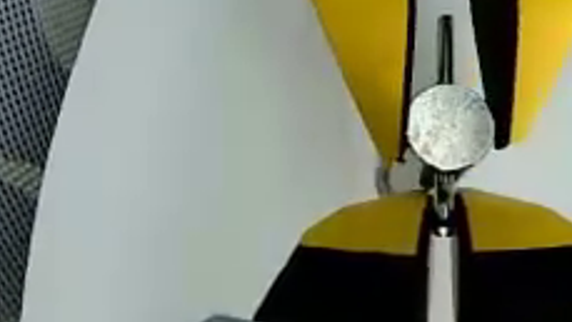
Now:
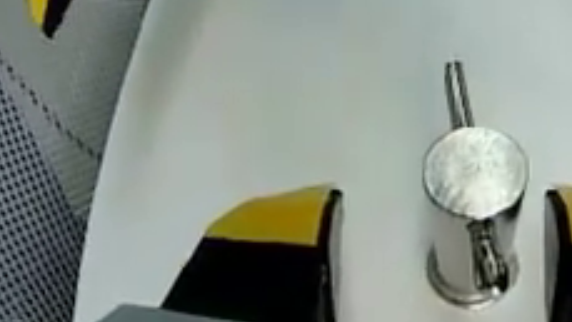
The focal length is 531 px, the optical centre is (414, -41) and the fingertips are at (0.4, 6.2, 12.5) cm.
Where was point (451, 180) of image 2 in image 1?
[426, 129]
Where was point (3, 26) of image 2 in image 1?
out of view
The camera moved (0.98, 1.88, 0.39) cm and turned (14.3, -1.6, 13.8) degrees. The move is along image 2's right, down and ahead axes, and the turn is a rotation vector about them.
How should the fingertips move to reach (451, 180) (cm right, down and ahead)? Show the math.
Match in image 1: (426, 129)
Lens distortion: large, but it has little effect on this depth
With the camera's turn undone = (426, 129) rotated by (-14.3, 1.6, -13.8) degrees = (506, 280)
Disparity in y = 280 - 180 = 100 px
Pixels from centre = 280 - (-41) = 321 px
Depth = (focal length × move down - pixels from centre × move ahead) / disparity = (531 × 1.88 - 321 × 0.39) / 100 = (998.28 - 125.19) / 100 = 873.09 / 100 = 8.7 cm
Right of the camera ≈ 0.6 cm
Down from the camera ≈ 3.9 cm
From the fingertips = (right, down, depth) - fingertips = (0.6, 3.9, 8.7) - (0.4, 6.2, 12.5) = (0.2, -2.3, -3.8) cm
Would the fingertips close on that exact spot? no
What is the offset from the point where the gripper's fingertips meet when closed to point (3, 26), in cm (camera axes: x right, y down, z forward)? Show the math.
Match in image 1: out of view, so can't triangulate
Estimated depth ≈ 17.5 cm
Right of the camera ≈ -17.5 cm
Down from the camera ≈ 2.8 cm
From the fingertips = (right, down, depth) - fingertips = (-17.5, 2.8, 17.5) - (0.4, 6.2, 12.5) = (-17.9, -3.4, 5.0) cm
Would the fingertips close on that exact spot? no
